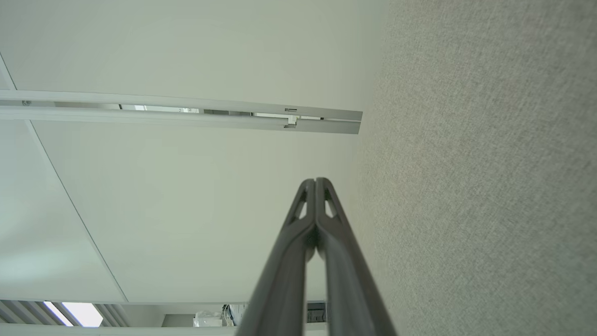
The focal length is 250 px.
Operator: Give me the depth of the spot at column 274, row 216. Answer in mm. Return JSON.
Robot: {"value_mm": 975}
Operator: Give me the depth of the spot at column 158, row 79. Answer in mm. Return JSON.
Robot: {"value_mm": 688}
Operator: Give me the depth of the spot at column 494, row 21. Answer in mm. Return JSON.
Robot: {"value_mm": 155}
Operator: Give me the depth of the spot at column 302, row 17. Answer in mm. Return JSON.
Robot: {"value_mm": 615}
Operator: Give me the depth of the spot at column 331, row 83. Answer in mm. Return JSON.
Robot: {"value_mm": 705}
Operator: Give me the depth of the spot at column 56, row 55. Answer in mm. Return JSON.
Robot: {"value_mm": 645}
